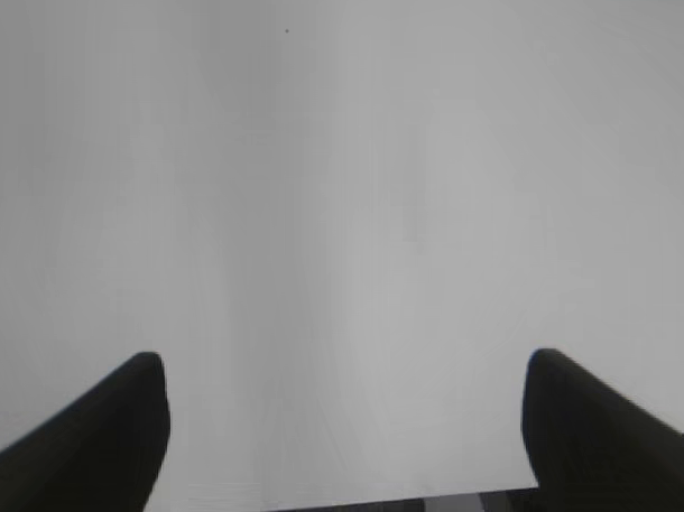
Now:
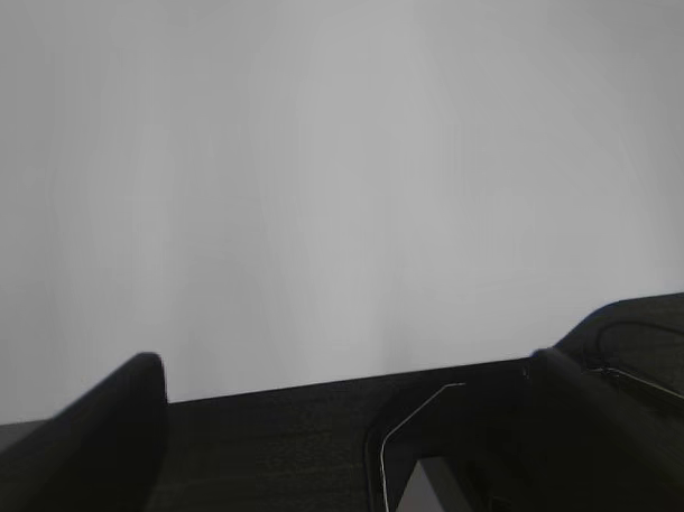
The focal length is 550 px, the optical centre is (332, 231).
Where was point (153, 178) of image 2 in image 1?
[206, 311]
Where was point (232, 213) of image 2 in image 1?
[283, 344]
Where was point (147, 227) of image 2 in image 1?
[205, 357]
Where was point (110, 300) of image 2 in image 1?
[179, 421]
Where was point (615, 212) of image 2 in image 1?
[654, 349]
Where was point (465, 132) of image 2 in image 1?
[511, 267]
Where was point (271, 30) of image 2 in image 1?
[314, 157]
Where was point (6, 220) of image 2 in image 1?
[77, 349]
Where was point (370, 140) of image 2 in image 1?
[415, 274]
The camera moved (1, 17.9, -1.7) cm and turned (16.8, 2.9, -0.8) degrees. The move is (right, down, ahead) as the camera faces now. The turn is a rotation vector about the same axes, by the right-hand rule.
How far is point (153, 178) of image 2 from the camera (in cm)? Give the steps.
Match in image 1: (206, 311)
Lens distortion: small
Corrected for the turn = (206, 311) rotated by (-16.8, -2.9, 0.8) degrees = (160, 489)
Parallax in y = 489 - 178 = 311 px
Pixels from centre = 489 - 231 = 258 px
Depth = (focal length * move down - pixels from centre * move ahead) / parallax = (550 * 17.9 - 258 * (-1.7)) / 311 = (9845 - (-438.6)) / 311 = 10283.6 / 311 = 33.1 cm
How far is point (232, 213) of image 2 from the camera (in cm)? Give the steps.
Match in image 1: (283, 344)
Lens distortion: small
Corrected for the turn = (283, 344) rotated by (-16.8, -2.9, 0.8) degrees = (244, 529)
Parallax in y = 529 - 213 = 316 px
Pixels from centre = 529 - 231 = 298 px
Depth = (focal length * move down - pixels from centre * move ahead) / parallax = (550 * 17.9 - 298 * (-1.7)) / 316 = (9845 - (-506.6)) / 316 = 10351.6 / 316 = 32.8 cm
